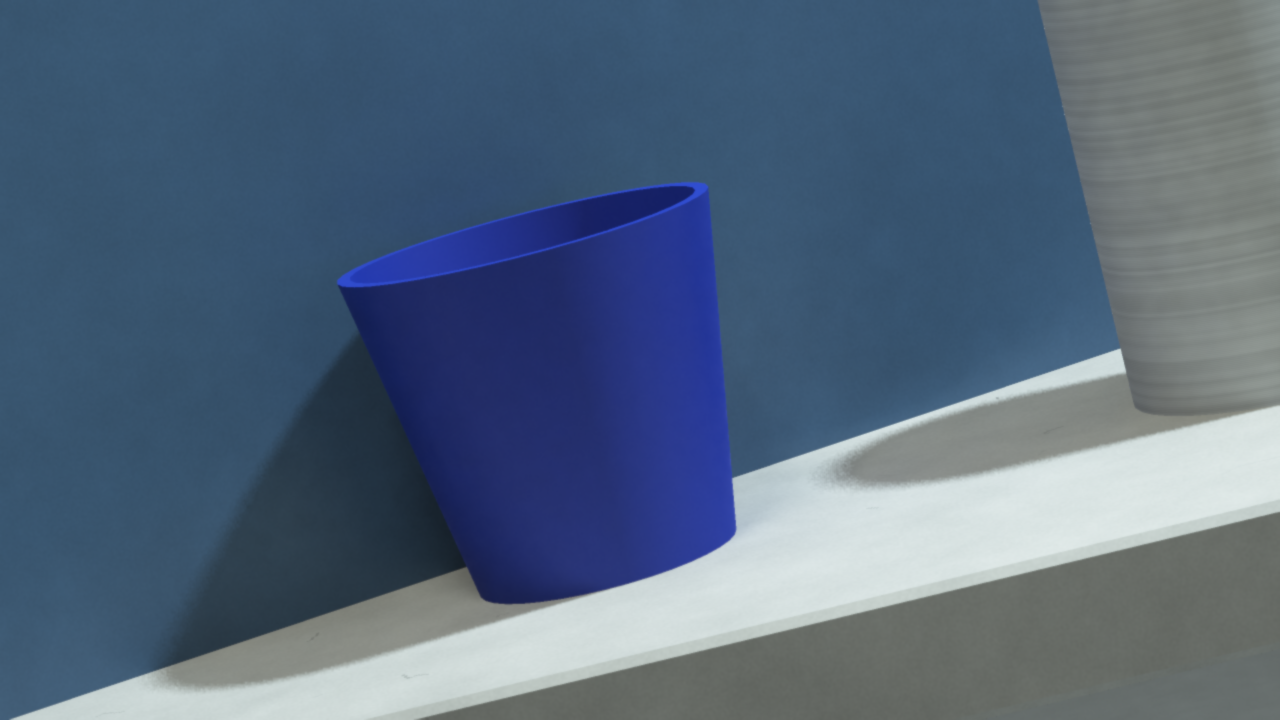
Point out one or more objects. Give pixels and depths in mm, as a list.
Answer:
- cup (562,388): 831 mm

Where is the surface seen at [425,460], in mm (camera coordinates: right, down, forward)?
(-48, 22, 858)

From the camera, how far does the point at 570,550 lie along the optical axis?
0.843 meters

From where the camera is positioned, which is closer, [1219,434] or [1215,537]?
[1215,537]

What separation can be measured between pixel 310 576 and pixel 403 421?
0.058 m

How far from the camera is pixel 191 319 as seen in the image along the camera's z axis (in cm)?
88.4

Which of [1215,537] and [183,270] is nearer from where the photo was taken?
[1215,537]

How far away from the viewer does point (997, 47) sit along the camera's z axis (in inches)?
37.76

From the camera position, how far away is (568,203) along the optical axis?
90.2 cm

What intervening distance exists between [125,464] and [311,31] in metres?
0.109

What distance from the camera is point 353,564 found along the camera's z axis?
2.957 ft

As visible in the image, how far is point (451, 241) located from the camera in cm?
90.0

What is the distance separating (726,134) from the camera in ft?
3.059

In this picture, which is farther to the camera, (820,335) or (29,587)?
(820,335)

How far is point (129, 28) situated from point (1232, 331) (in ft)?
0.850

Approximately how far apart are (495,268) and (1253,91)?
0.173m

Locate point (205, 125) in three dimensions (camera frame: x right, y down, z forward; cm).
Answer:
(-10.0, -5.4, 88.3)

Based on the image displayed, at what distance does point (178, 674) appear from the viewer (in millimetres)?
874
